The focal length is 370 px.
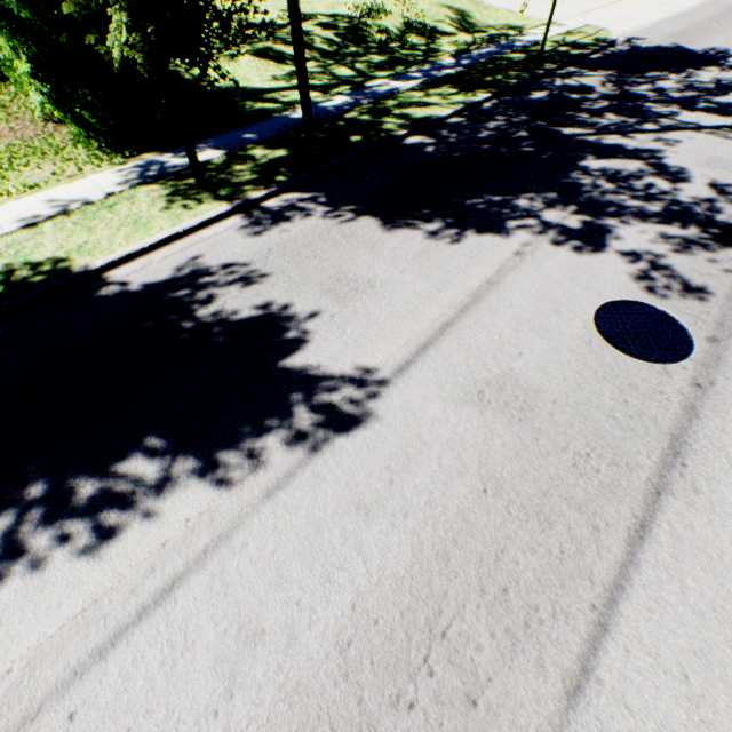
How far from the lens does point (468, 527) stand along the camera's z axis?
326 centimetres

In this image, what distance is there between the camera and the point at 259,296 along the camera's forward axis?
5250mm

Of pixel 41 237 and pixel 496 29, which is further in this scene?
pixel 496 29

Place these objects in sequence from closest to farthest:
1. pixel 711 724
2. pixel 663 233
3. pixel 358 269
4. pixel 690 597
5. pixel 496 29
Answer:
pixel 711 724 → pixel 690 597 → pixel 358 269 → pixel 663 233 → pixel 496 29

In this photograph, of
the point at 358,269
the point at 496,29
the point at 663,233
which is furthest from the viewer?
the point at 496,29

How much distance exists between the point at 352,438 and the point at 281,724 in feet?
7.19

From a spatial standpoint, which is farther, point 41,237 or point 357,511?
point 41,237

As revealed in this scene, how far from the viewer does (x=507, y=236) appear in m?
6.06

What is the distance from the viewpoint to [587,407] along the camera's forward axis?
4000 millimetres

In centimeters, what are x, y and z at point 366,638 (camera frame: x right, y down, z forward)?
(0, 207, 278)

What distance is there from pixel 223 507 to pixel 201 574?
1.82ft

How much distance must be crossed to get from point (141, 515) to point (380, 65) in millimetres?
15090

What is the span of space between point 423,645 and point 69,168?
1081cm

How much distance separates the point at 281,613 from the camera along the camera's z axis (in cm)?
289

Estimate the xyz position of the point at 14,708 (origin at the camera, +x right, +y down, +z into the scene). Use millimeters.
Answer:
(-2470, 2406, 2570)

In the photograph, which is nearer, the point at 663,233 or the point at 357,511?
the point at 357,511

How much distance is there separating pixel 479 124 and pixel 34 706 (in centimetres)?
1195

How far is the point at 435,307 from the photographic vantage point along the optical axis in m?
5.04

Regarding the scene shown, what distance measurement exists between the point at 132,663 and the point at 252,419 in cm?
213

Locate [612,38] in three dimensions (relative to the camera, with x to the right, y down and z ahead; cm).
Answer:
(948, -1260, 1408)

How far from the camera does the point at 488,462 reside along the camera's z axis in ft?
11.9

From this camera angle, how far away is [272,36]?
5973 millimetres

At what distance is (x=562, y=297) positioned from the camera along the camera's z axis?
509 centimetres
